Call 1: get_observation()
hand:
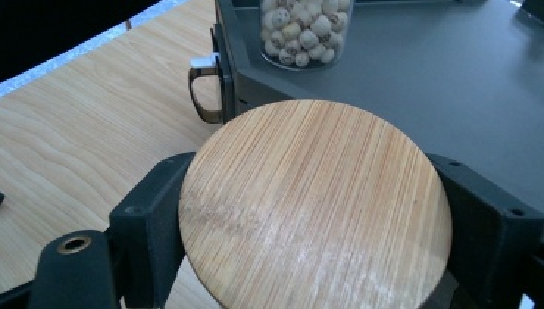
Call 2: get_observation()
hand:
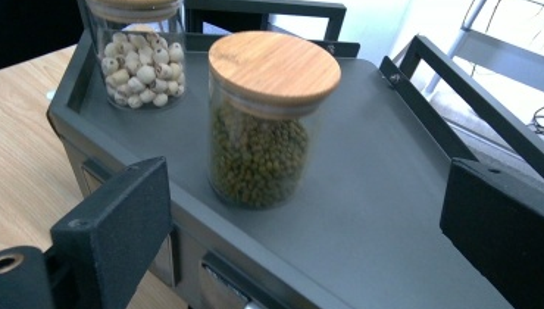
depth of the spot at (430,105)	28.7 cm.
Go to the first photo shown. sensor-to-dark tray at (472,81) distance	22.7 cm.
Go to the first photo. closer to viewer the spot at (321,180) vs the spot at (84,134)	The spot at (321,180).
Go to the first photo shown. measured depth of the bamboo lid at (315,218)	6.5 cm.
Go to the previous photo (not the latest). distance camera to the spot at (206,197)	6.8 cm.
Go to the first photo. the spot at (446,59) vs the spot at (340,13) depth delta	4.4 cm.
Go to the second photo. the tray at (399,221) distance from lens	20.9 cm.
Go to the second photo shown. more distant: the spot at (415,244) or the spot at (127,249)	The spot at (415,244).
